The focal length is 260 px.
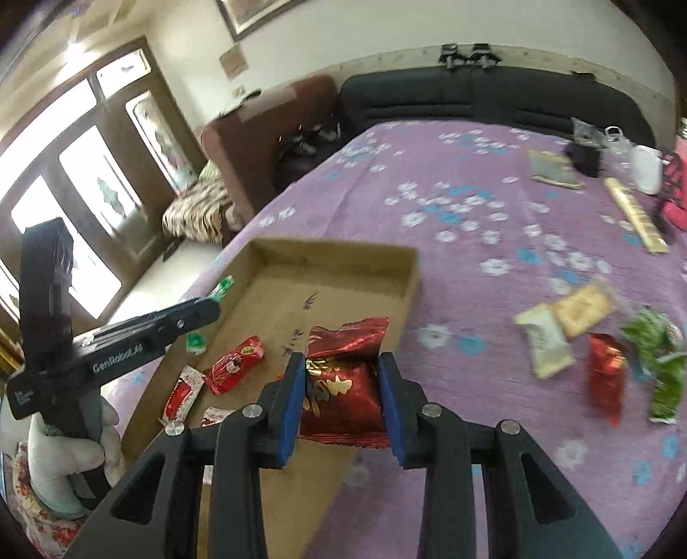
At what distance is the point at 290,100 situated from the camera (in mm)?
1198

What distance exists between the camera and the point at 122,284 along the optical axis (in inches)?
86.90

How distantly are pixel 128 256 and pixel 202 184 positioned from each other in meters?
1.215

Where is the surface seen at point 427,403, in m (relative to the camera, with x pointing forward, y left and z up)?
(0.083, -0.030, -0.039)

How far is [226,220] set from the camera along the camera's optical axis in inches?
60.17

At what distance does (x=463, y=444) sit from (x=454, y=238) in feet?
0.783

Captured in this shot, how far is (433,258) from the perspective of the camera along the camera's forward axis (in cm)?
25.1

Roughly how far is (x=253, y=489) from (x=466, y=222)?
0.299m

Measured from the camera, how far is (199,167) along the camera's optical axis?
106.80 inches

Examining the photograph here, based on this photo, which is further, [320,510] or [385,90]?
[385,90]

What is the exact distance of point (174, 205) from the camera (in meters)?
2.141

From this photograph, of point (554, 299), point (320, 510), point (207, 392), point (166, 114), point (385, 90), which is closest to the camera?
point (320, 510)

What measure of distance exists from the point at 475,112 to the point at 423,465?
1426 millimetres

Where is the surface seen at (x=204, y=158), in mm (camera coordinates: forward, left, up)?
(2713, 1759, 1683)

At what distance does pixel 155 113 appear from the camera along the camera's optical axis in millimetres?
1930

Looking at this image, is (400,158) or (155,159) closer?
(400,158)

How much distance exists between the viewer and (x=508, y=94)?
79.9cm

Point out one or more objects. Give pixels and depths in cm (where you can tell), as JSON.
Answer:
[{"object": "red snack packet", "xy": [343, 387], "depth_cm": 10.8}, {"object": "cream packet", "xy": [542, 344], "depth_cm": 14.9}, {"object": "biscuit bar", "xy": [583, 308]}]
